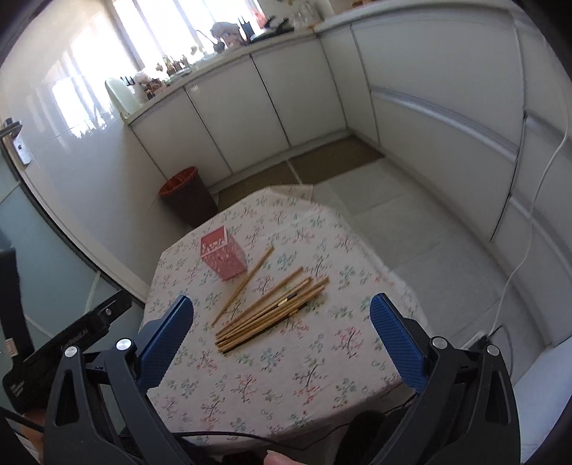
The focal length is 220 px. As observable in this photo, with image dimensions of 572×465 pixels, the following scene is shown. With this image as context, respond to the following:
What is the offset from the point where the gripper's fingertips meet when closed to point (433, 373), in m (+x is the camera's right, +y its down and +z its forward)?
(0.049, 0.009, -0.080)

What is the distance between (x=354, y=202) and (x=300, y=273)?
1.911 ft

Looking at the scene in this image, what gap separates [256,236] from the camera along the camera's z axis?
593 millimetres

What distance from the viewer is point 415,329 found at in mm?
77

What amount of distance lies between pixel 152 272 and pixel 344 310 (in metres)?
0.846

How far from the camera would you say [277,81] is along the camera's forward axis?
101.2 centimetres

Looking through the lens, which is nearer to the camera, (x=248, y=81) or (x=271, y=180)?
(x=248, y=81)

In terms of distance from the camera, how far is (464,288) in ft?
1.622

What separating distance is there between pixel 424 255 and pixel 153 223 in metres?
1.200

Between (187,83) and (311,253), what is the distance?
3.689 ft

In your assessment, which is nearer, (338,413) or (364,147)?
(338,413)

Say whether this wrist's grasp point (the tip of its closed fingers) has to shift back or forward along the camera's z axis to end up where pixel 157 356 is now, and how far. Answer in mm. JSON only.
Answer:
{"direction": "back", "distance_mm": 58}

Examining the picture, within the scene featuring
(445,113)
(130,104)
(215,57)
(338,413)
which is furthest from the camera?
(215,57)

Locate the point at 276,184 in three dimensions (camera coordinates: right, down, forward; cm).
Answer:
(-3.2, -29.4, 124.1)

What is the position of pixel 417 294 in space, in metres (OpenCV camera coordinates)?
(0.413, 0.177, 0.564)

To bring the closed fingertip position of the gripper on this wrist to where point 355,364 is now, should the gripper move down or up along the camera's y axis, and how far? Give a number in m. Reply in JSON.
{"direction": "down", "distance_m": 0.169}

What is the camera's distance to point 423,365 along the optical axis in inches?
2.33

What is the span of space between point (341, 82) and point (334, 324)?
3.959 ft

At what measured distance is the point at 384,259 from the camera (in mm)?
693

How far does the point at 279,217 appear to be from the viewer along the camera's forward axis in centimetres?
61.0

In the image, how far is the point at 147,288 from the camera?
2.100ft

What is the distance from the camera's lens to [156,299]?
57.3 cm

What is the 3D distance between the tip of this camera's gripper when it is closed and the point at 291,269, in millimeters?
348

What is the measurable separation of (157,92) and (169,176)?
0.770 metres

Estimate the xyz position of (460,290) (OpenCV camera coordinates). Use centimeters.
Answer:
(55.0, 16.8, 49.8)

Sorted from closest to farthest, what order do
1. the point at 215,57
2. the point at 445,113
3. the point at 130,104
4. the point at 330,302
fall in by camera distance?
1. the point at 330,302
2. the point at 445,113
3. the point at 130,104
4. the point at 215,57

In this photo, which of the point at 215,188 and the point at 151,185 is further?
the point at 215,188
